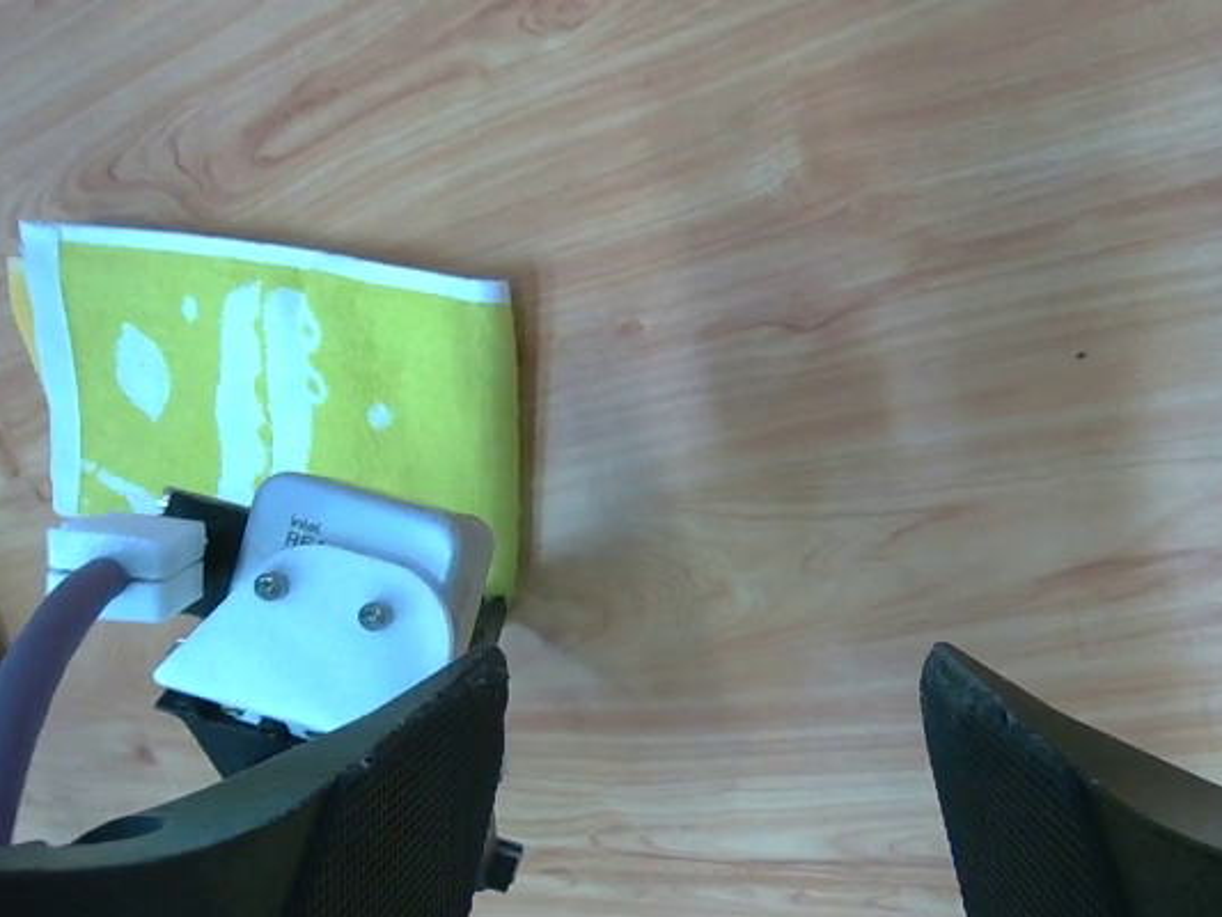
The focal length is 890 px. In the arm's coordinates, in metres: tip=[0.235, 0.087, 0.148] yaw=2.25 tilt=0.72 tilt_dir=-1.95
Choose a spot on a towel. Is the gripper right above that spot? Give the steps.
Towel: pixel (209, 365)
Spot straight below the gripper: (894, 512)
Gap right in the image ~ -0.270 m
Gap up in the image ~ 0.039 m
Image right, in the arm's axes = (cos(yaw), sin(yaw)) = (cos(2.25), sin(2.25)) = (-0.628, 0.778)
Image up, in the arm's axes = (-sin(yaw), cos(yaw)) = (-0.778, -0.628)
Move = gap right * image right + gap up * image up = -0.270 * (-0.628, 0.778) + 0.039 * (-0.778, -0.628) = (0.139, -0.235) m
Goal = tip + move = (0.235, 0.087) + (0.139, -0.235) = (0.374, -0.148) m
Distance to move = sqrt(0.139**2 + (-0.235)**2) = 0.273 m
Lined up (within 0.02 m)? 0.273 >= 0.02, so no
